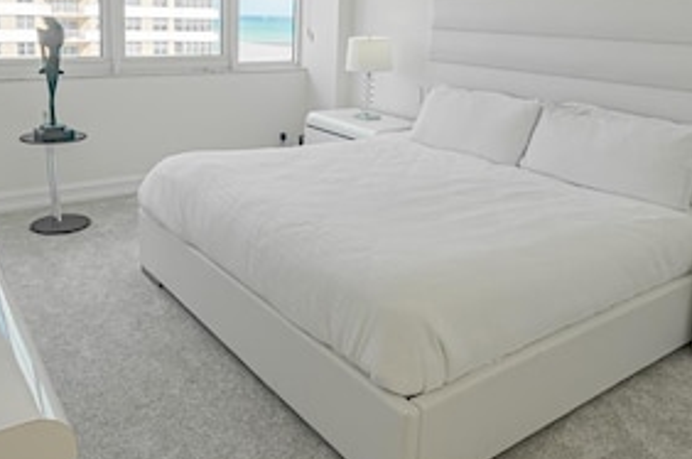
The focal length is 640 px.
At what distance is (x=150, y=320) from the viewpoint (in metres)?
2.82

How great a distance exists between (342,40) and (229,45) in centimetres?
89

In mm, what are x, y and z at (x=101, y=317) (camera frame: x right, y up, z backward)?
(-1056, -354, -2826)

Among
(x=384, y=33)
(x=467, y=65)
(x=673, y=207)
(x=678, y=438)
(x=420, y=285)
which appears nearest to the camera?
(x=420, y=285)

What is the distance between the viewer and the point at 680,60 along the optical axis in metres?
2.96

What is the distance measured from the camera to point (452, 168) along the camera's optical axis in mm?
3200

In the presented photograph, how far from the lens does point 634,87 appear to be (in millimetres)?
3162

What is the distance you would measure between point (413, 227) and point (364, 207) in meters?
0.25

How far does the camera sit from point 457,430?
190 cm

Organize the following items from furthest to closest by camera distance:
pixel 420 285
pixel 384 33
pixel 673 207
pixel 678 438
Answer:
1. pixel 384 33
2. pixel 673 207
3. pixel 678 438
4. pixel 420 285

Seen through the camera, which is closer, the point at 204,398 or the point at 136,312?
the point at 204,398

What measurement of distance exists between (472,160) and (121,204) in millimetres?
2342

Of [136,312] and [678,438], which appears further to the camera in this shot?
[136,312]

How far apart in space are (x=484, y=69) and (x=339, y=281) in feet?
7.72

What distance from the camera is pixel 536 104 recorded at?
3.38 metres

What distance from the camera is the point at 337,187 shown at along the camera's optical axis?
2.71 m

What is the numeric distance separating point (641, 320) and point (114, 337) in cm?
203

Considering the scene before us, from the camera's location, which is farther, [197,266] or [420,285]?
[197,266]

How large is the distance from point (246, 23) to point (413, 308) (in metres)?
3.73

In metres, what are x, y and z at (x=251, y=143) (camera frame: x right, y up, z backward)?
(-0.76, 0.72, -5.06)

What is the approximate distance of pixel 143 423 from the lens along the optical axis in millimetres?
2204

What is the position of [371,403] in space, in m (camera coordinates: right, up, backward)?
(0.07, -0.45, -1.85)

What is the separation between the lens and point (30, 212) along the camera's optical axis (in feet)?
13.3
